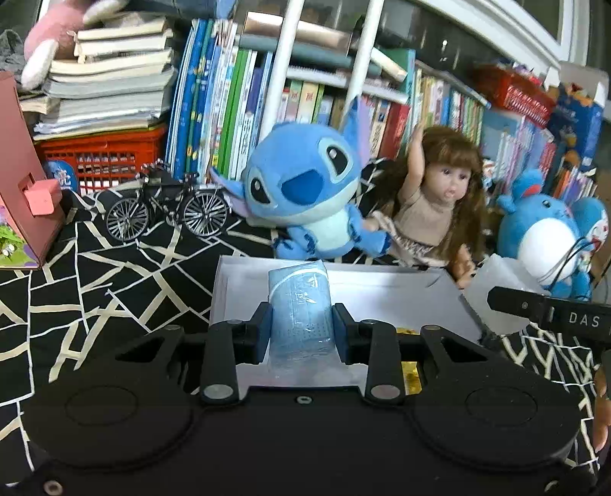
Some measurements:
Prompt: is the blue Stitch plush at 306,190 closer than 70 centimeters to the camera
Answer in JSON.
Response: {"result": true}

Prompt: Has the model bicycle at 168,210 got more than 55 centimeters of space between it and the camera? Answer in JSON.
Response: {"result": false}

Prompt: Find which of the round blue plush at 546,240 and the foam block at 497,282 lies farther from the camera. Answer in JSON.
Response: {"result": "round blue plush"}

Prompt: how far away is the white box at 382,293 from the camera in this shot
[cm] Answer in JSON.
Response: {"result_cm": 33.9}

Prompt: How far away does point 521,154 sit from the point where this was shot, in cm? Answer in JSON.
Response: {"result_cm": 50.3}

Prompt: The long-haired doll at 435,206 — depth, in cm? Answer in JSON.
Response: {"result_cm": 39.3}

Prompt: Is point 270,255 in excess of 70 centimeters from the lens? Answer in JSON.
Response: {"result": false}

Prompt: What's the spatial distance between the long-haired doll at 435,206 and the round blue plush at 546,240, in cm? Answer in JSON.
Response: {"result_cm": 25.1}

